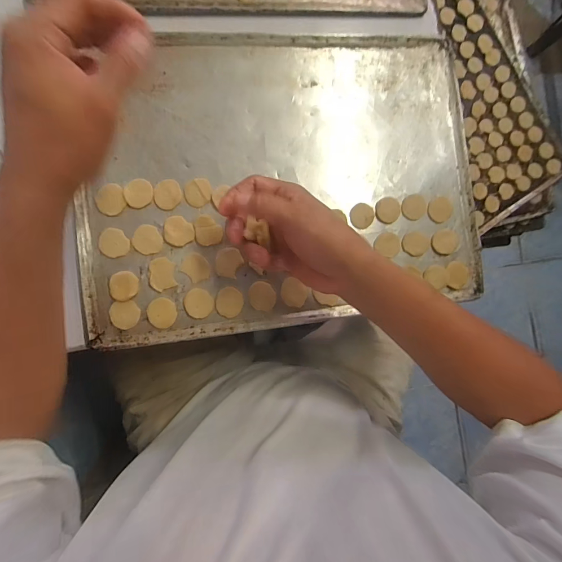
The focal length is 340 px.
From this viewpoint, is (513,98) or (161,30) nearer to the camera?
(161,30)

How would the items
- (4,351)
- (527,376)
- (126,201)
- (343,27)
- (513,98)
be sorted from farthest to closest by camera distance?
(513,98) → (343,27) → (126,201) → (527,376) → (4,351)

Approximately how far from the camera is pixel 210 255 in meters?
0.368

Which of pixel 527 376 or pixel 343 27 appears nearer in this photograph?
pixel 527 376

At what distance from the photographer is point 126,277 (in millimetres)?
346

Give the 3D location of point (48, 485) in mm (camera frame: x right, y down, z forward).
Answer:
(-193, 170, 278)

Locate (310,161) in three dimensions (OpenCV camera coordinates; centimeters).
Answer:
(3.5, -13.9, 39.2)

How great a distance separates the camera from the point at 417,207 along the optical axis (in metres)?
0.409

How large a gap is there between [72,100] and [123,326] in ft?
0.699

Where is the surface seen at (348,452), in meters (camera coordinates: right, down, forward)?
(0.064, 0.162, 0.317)

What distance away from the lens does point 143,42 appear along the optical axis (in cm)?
22.9

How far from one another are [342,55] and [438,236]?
246 millimetres

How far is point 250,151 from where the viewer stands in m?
0.380

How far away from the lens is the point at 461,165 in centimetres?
41.9

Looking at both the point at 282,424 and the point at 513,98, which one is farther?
the point at 513,98

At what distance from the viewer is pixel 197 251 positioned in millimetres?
365

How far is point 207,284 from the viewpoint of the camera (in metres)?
0.364

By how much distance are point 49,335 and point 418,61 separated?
500 millimetres

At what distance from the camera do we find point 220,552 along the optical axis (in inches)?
8.55

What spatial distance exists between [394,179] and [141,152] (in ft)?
0.955

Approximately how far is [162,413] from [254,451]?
0.210 m

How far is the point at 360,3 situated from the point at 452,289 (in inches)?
14.41

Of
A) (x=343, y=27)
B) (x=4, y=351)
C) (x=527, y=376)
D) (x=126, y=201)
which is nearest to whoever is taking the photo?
(x=4, y=351)
